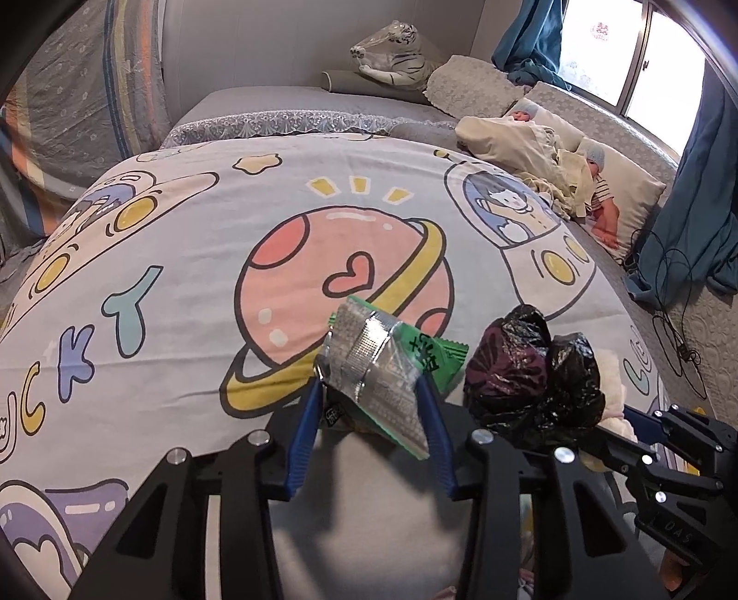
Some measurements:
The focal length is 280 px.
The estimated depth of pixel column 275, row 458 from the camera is 2.8 in.
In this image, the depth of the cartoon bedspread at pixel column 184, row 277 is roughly 6.2 in.
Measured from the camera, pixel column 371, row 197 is 9.9 in away.
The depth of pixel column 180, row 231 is 7.2 in.
